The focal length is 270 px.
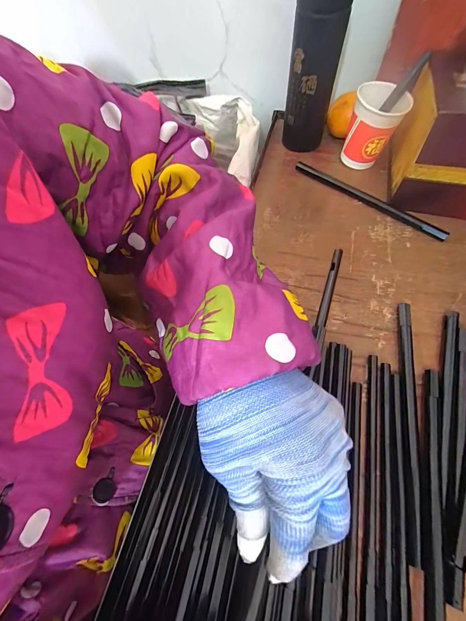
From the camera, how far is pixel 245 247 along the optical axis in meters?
0.184

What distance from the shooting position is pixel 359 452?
25.0 centimetres

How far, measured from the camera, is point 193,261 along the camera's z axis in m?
0.161

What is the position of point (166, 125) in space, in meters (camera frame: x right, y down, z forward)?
(-0.051, -0.140, 0.205)

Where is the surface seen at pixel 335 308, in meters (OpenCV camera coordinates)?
(0.119, -0.002, 0.315)

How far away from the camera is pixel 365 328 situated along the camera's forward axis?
302 mm

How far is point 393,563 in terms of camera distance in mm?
207

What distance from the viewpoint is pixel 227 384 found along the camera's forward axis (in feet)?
0.427

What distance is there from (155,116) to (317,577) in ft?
1.201

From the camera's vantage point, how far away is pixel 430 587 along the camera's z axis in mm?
193

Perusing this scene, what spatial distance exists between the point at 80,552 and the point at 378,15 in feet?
2.647

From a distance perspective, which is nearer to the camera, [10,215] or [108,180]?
[10,215]

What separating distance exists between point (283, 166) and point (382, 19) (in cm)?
31.4

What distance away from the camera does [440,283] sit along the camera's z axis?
12.76 inches

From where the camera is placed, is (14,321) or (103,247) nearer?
(14,321)

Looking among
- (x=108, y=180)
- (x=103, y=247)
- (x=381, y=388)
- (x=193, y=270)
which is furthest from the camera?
(x=381, y=388)

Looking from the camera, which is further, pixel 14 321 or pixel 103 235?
pixel 103 235

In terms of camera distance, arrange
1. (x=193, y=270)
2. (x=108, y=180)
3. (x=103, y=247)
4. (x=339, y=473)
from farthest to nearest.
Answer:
(x=103, y=247) > (x=108, y=180) > (x=193, y=270) > (x=339, y=473)

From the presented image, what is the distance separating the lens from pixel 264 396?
133 millimetres

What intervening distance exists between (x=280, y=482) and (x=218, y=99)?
549 millimetres

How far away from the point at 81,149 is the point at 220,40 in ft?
1.383

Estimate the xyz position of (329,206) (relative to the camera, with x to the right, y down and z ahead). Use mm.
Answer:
(138, -149, 386)

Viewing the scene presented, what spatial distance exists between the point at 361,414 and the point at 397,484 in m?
0.060
